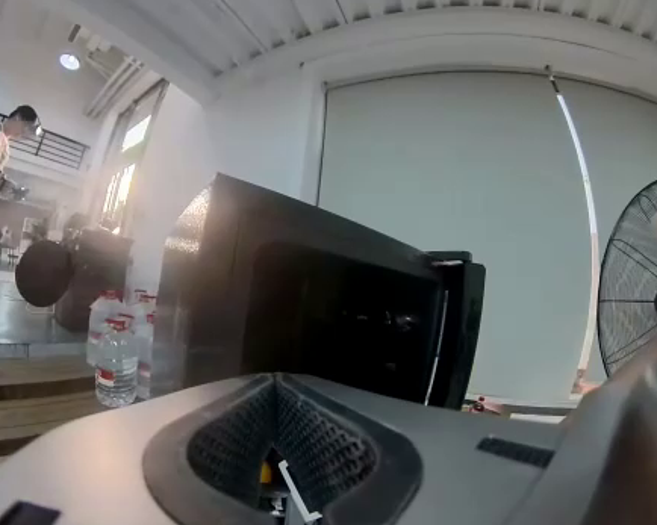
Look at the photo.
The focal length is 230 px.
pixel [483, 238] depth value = 4.4 ft
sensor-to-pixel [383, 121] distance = 5.3 ft
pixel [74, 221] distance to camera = 9.1 ft
